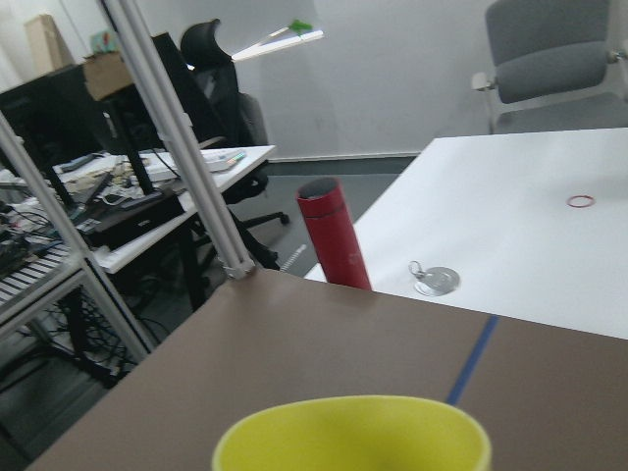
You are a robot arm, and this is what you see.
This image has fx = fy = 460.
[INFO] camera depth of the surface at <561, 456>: 35.0 centimeters
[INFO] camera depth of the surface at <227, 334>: 61.9 centimeters
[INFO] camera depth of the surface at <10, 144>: 107.4 centimeters
